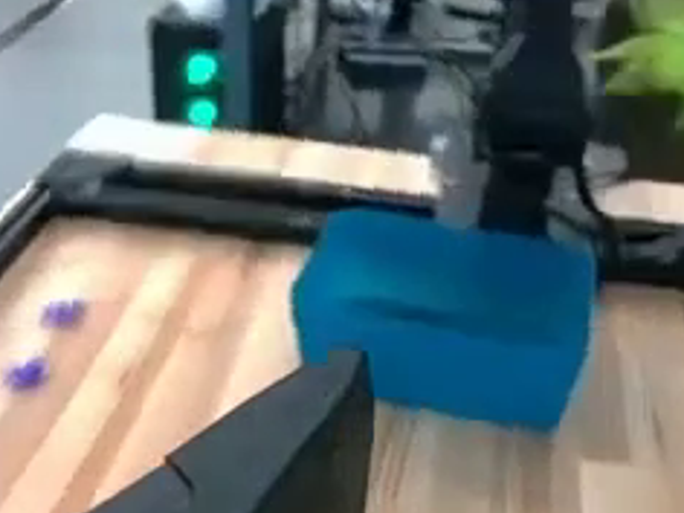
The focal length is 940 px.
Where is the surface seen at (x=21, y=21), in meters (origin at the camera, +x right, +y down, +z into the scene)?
(-1.179, -0.882, 3.681)

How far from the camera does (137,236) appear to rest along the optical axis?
0.759 meters

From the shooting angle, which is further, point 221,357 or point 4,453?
point 221,357

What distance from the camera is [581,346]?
0.542 m

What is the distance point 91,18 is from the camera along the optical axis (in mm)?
3728

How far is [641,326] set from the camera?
676 mm

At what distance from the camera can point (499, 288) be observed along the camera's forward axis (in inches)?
25.64

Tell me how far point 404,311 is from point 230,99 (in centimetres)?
143.0

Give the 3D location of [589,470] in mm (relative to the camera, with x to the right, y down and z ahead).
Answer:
(149, 128, 550)

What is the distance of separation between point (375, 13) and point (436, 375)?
2.467 metres

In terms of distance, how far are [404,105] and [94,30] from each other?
1.403m

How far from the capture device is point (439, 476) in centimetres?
54.7

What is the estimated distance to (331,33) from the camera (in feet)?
9.320

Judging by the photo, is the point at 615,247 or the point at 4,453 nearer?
the point at 4,453

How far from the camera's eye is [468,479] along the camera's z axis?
0.545 meters

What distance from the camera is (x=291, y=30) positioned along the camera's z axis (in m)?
2.649

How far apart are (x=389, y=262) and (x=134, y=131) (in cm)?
34.3

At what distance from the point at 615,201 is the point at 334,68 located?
6.739 ft

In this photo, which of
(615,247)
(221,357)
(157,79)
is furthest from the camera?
(157,79)

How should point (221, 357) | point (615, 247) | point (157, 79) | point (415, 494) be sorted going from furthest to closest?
point (157, 79) → point (615, 247) → point (221, 357) → point (415, 494)

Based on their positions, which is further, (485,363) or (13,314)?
(13,314)

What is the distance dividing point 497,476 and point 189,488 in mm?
498

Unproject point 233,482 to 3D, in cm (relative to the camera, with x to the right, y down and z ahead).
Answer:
(-0.8, 1.7, 7.3)
